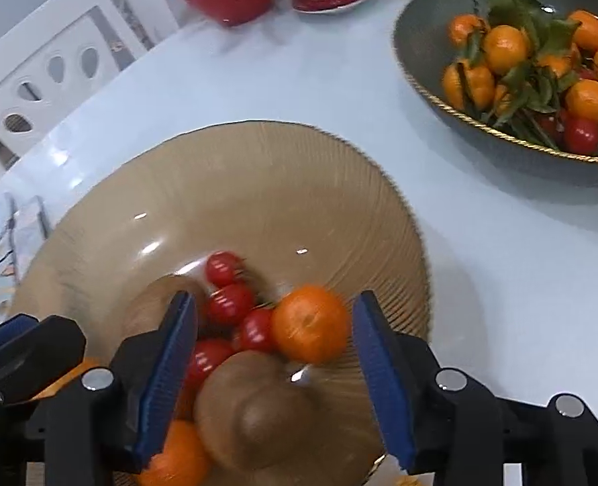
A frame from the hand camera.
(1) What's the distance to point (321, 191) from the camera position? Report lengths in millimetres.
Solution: 250 mm
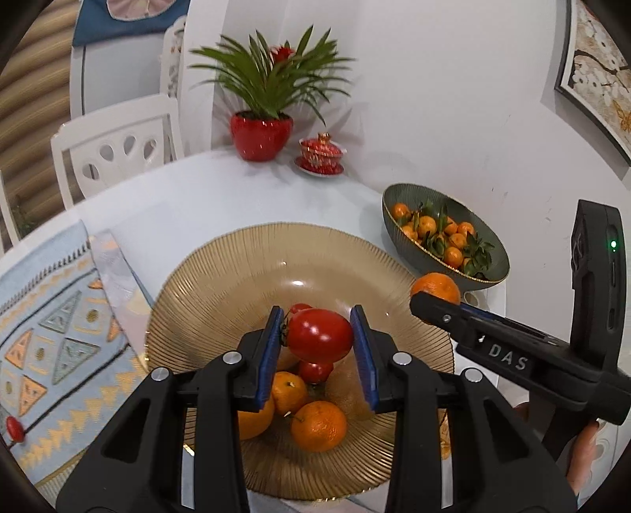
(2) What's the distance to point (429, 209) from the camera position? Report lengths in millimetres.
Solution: 382 mm
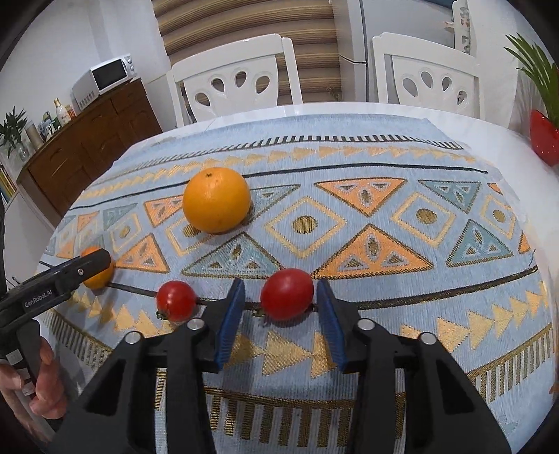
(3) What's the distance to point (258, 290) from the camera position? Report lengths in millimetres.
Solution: 140 mm
